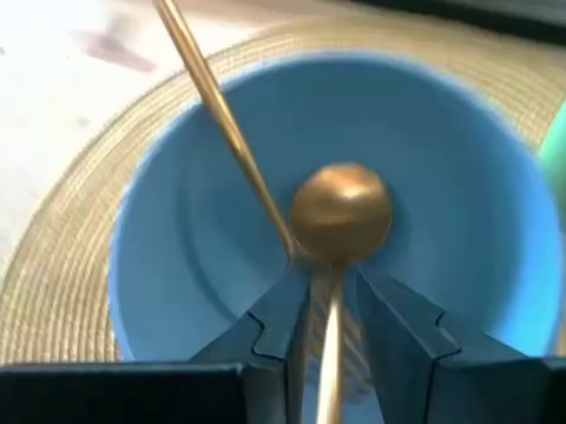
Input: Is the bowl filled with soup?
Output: No, it is not.
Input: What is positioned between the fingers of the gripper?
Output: The handle of a metallic utensil is between the gripper's fingers.
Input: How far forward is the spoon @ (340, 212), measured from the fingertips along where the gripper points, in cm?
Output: Looks like 6.2 centimeters.
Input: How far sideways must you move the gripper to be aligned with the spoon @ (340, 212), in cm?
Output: Estimate: 0.6 centimeters right.
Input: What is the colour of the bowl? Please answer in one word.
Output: Blue
